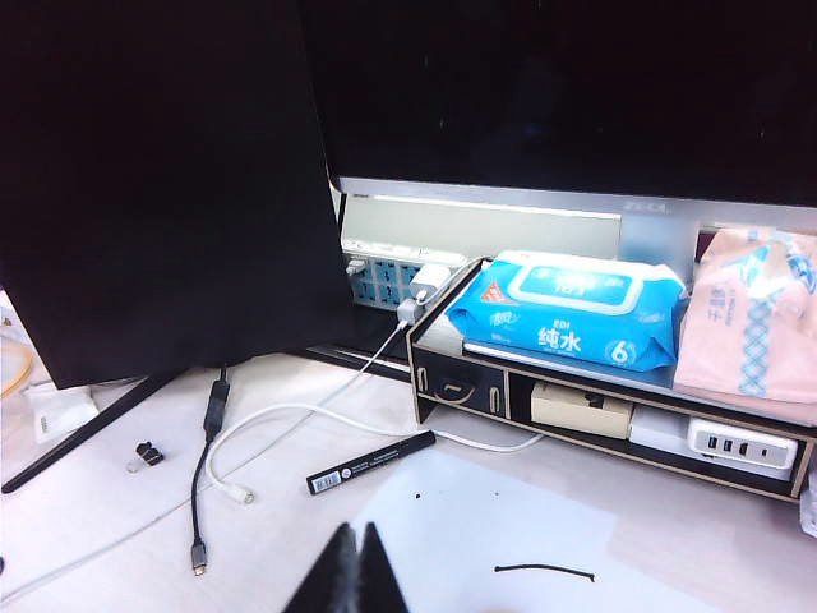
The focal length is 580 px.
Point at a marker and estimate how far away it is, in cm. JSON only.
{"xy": [329, 478], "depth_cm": 57.4}
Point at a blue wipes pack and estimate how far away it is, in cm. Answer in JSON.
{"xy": [605, 312], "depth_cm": 50.8}
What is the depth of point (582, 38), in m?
0.439
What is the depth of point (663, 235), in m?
0.577
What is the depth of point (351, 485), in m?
0.580
